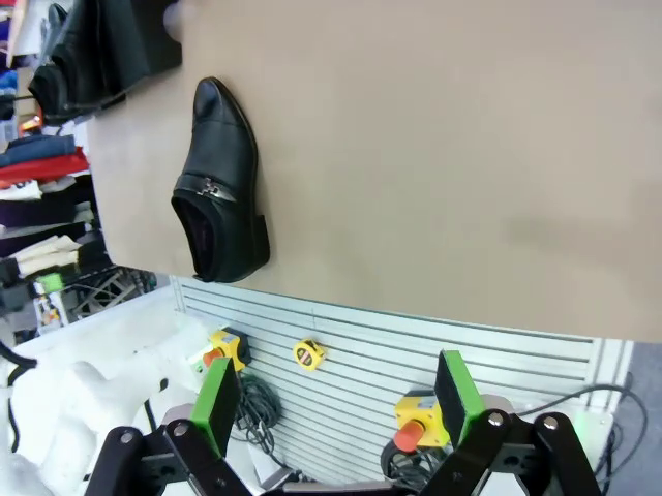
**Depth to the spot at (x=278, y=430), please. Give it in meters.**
The spot at (x=278, y=430) is at a depth of 0.903 m.

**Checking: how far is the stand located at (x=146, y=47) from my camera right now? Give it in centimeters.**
The camera sees the stand located at (x=146, y=47) at a depth of 45.4 cm.

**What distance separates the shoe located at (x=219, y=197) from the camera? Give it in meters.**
The shoe located at (x=219, y=197) appears at a camera distance of 0.433 m.

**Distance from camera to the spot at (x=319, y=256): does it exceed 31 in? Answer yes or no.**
No

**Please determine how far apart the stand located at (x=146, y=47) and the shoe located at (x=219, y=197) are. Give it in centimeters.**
A string stretched from the stand located at (x=146, y=47) to the shoe located at (x=219, y=197) would measure 28.4 cm.

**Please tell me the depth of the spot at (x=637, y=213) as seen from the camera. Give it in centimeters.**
The camera sees the spot at (x=637, y=213) at a depth of 23.7 cm.

